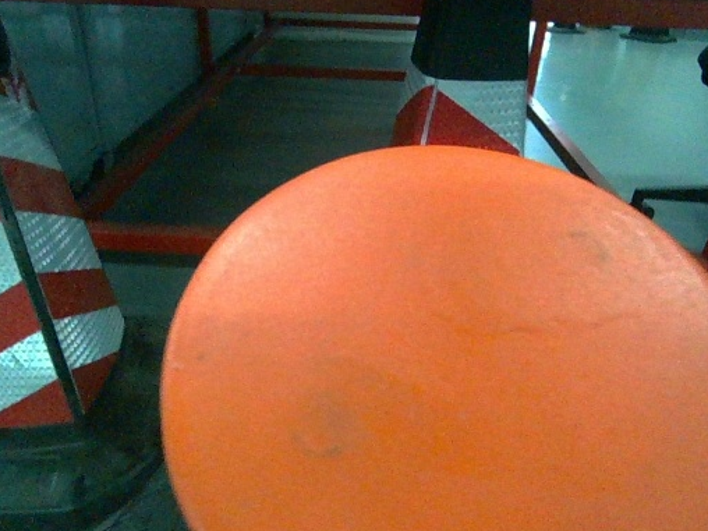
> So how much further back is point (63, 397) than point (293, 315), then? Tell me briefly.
The extra depth of point (63, 397) over point (293, 315) is 0.579 metres.
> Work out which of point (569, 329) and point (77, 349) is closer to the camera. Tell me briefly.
For point (569, 329) versus point (77, 349), closer to the camera is point (569, 329).
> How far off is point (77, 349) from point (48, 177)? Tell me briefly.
The straight-line distance between point (48, 177) and point (77, 349) is 0.204 metres.
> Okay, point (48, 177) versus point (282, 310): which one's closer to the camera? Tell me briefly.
Between point (48, 177) and point (282, 310), the one closer to the camera is point (282, 310).
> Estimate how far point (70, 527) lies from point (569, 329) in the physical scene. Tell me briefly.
The direct distance between point (569, 329) and point (70, 527) works out to 0.745 metres.
